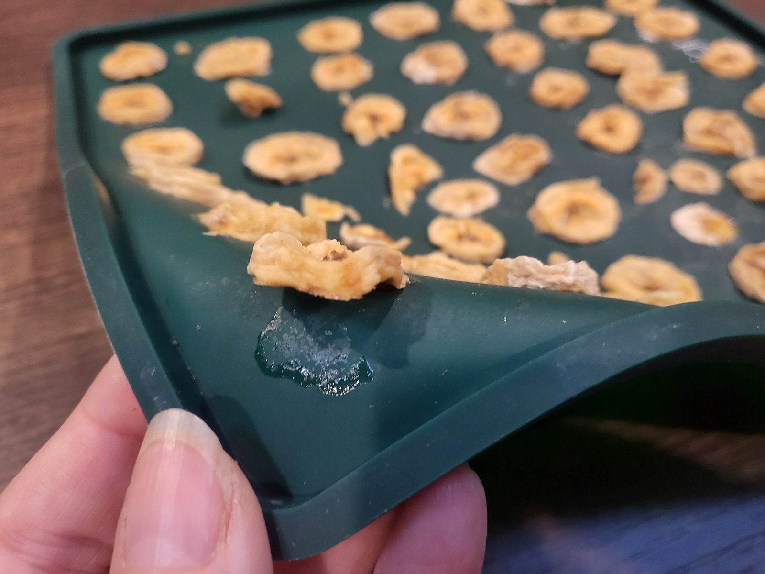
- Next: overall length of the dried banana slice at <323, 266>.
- 2.5 cm
